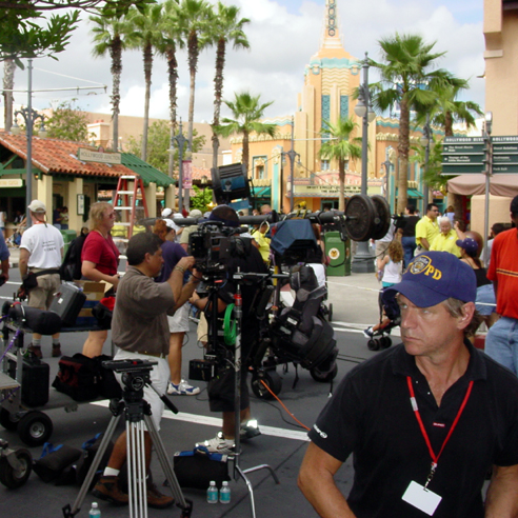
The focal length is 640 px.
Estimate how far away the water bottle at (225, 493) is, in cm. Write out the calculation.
Opposite edges: (224, 480), (224, 504)
Actual size ≈ 16.1 cm
Size in pixels = 504 - 480 = 24 px
Depth = focal length · actual size / size in pixels = 640 · 16.1 / 24 = 429.3 cm
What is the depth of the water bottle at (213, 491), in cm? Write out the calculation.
Opposite edges: (212, 480), (212, 503)
Actual size ≈ 15.9 cm
Size in pixels = 503 - 480 = 23 px
Depth = focal length · actual size / size in pixels = 640 · 15.9 / 23 = 442.4 cm
